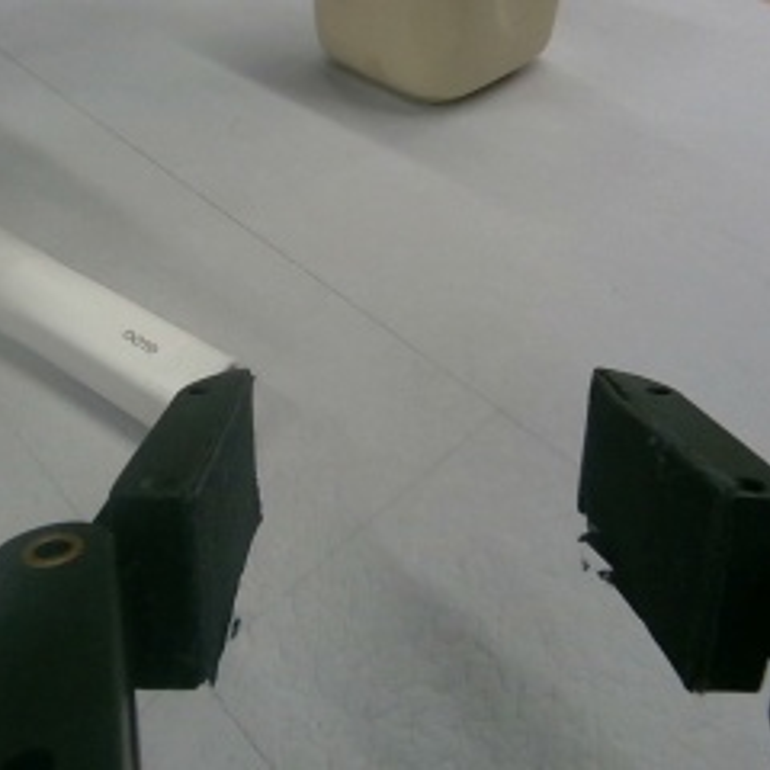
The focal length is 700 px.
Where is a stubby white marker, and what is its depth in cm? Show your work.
Pixel: (120, 348)
Edge pixels: (57, 363), (100, 287)
Apparent size = √((100 − 57)² + (363 − 287)²) = 87 px
Physical size ≈ 2.1 cm
Depth = focal length × physical size ÷ apparent size = 700 × 2.1 ÷ 87 = 16.9 cm
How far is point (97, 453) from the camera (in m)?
0.167
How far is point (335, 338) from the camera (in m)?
0.192
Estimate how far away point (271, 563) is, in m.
0.149
